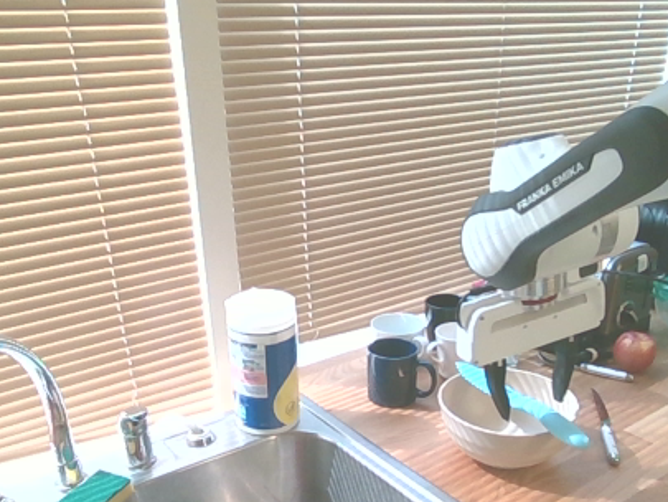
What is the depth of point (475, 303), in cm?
77.7
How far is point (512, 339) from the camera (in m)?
0.794
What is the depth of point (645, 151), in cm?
47.2
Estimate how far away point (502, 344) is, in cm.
79.2
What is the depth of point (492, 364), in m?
0.807
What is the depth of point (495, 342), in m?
0.788
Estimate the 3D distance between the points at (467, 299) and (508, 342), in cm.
7.8
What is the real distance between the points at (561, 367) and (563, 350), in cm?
2.5
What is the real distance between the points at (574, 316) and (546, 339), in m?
0.046
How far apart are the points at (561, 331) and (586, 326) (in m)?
0.037
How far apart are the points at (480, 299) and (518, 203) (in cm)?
20.4
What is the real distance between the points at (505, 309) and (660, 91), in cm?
33.4
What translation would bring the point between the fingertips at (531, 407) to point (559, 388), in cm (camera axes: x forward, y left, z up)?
-0.3, -3.6, 2.4
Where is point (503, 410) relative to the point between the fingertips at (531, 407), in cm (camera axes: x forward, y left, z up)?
-2.8, 4.7, -0.1
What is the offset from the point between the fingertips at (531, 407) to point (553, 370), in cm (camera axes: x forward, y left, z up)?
0.0, -2.8, 4.8
